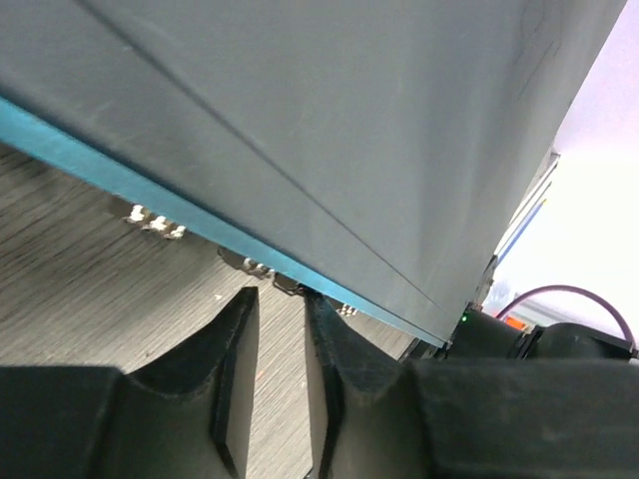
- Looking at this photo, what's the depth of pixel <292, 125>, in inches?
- I'd say 3.7 inches.
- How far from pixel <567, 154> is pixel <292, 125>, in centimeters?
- 62.7 centimeters or so.
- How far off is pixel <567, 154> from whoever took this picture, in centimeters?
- Estimated at 61.1 centimeters.
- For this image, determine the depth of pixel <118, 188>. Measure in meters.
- Somewhere near 0.066 meters.
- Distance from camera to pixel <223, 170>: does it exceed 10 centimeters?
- No
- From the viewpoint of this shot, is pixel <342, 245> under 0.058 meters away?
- No
